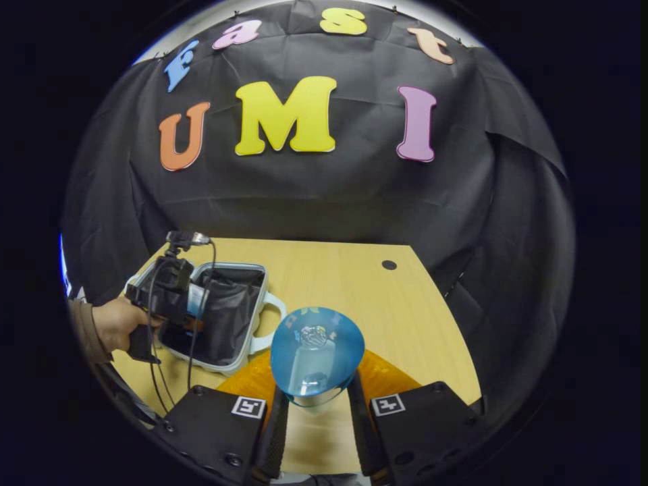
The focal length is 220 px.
which is deeper pixel (x=358, y=97) or the blue bottle located at (x=316, y=354)
Answer: pixel (x=358, y=97)
I need to know if pixel (x=223, y=169) is closer than 30 centimeters to the camera.
Answer: no
How far from pixel (x=416, y=366) is the blue bottle located at (x=316, y=354) in centimetres? Leave out the unit.
Answer: 43.2
